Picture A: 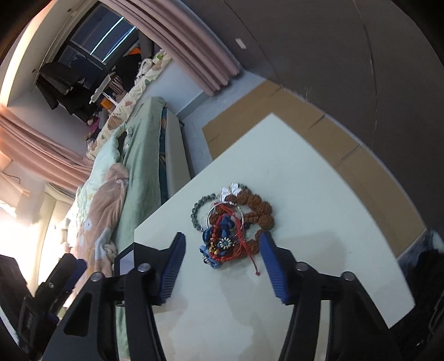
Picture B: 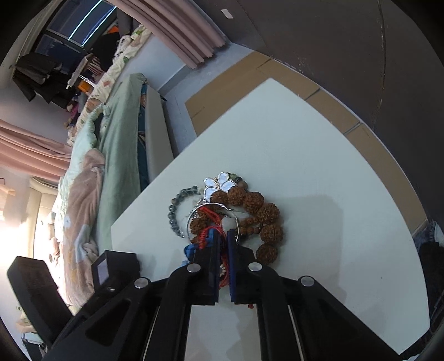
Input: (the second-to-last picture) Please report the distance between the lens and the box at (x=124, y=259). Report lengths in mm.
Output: 323 millimeters.
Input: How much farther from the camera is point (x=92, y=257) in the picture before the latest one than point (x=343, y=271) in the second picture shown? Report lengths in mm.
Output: 303 millimeters.
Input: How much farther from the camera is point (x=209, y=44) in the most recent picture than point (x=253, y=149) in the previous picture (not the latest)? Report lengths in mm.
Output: 797 millimeters.
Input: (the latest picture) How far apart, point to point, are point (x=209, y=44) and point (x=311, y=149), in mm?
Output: 1553 millimeters.
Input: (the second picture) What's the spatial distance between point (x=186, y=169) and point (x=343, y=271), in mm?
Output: 223 millimeters.
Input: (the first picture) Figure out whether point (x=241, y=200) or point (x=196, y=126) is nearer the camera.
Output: Point (x=241, y=200).
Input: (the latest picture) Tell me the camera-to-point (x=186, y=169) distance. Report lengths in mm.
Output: 237 millimeters.
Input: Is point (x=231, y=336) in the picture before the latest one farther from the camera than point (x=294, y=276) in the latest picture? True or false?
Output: True.
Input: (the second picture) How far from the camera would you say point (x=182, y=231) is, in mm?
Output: 210 millimeters.
